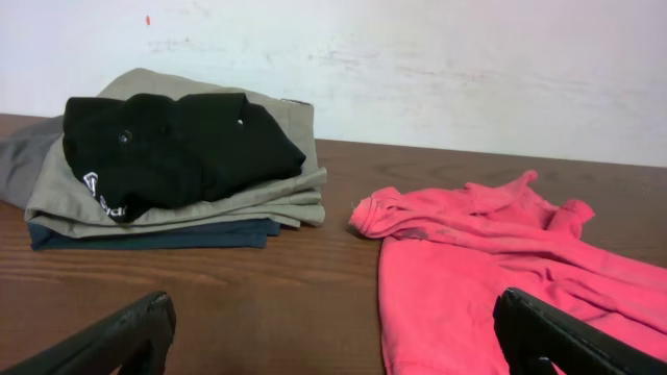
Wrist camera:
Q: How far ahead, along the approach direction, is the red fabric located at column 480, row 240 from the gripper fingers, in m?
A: Around 0.260 metres forward.
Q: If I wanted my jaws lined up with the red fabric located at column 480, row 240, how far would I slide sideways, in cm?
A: Maybe 17.1 centimetres right.
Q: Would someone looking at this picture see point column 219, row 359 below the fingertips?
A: Yes.
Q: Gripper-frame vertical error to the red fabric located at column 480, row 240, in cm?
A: Move 15.8 centimetres down.
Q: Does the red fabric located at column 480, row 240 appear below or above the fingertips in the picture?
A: In the picture, the red fabric located at column 480, row 240 is above the fingertips.
